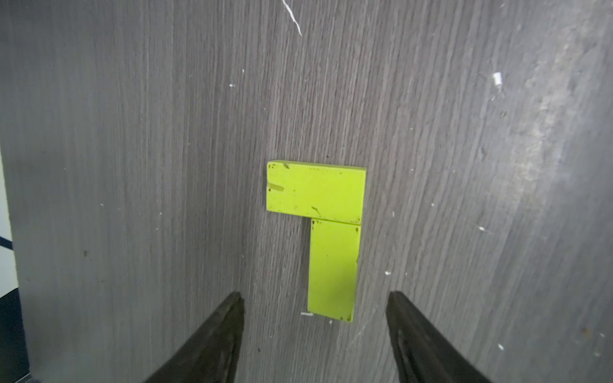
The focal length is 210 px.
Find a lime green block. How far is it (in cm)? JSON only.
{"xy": [314, 190], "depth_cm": 12.7}
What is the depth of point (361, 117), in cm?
12.6
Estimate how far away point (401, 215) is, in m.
0.129
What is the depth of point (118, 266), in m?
0.214
